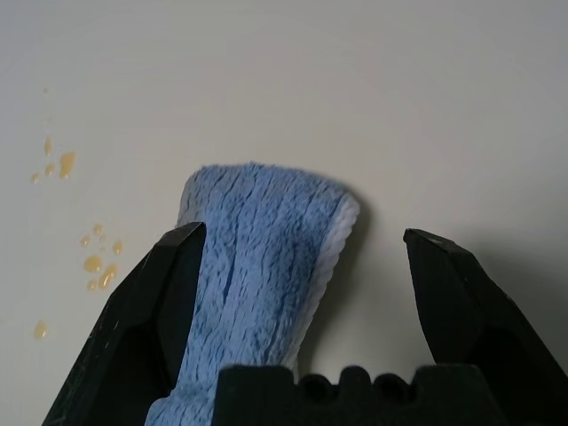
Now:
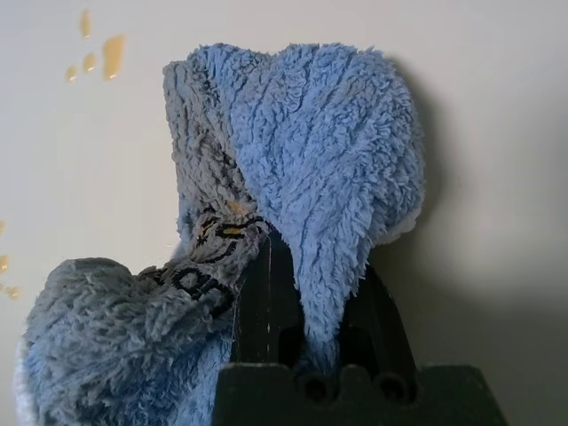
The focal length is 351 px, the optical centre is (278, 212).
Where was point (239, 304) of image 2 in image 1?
on the gripper
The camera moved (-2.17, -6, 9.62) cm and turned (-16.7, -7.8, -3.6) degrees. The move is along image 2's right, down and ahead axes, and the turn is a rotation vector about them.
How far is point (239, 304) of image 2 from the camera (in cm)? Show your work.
Same point in image 1: it moves with the camera, so can't triangulate
Estimated depth ≈ 8.4 cm
